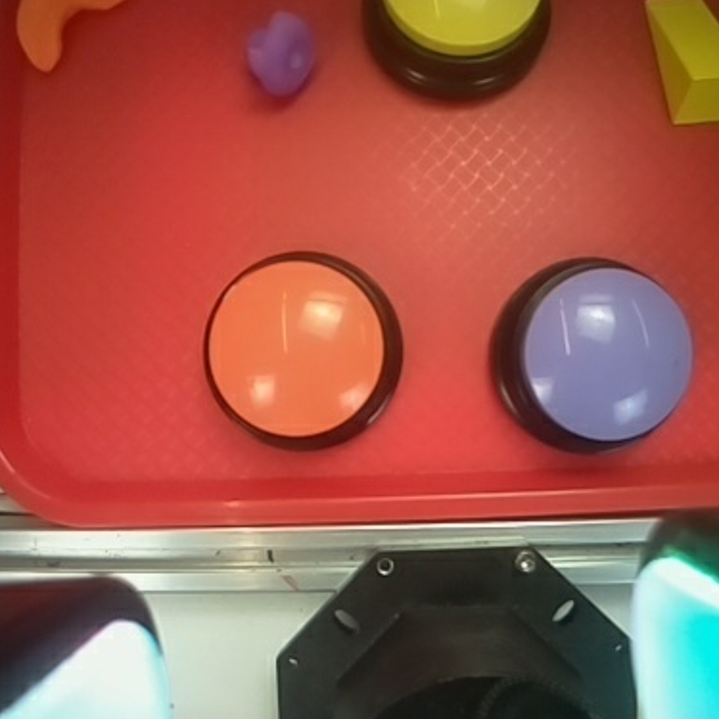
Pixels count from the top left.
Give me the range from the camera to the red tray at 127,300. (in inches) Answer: 11.1
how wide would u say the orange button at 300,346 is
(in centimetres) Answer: 7.8
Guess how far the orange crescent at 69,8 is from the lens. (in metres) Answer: 0.281
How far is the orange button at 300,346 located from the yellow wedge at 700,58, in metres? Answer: 0.218
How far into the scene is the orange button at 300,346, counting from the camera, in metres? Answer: 0.249
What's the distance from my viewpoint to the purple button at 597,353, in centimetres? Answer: 25.2
